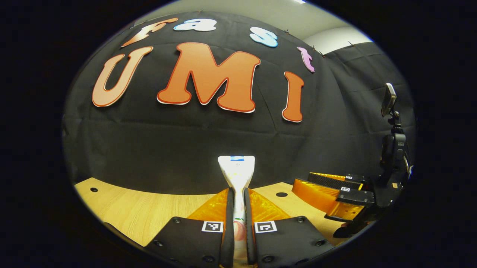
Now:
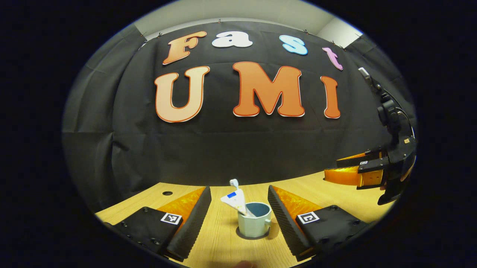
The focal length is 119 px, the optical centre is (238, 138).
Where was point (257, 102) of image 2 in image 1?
[190, 87]
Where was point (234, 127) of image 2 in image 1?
[157, 117]
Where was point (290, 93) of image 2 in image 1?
[239, 82]
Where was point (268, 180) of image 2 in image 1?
[203, 191]
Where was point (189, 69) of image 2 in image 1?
[136, 49]
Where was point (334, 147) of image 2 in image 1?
[291, 155]
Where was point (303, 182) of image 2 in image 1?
hidden
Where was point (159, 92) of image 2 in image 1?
[101, 73]
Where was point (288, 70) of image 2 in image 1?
[244, 56]
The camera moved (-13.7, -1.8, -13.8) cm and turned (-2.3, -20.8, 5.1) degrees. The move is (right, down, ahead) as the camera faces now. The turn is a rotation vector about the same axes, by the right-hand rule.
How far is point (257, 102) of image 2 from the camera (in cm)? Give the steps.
Match in image 1: (190, 87)
Lens distortion: too large to triangulate
Depth ≈ 53.6 cm
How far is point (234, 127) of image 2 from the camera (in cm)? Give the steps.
Match in image 1: (157, 117)
Lens distortion: too large to triangulate
Depth ≈ 54.5 cm
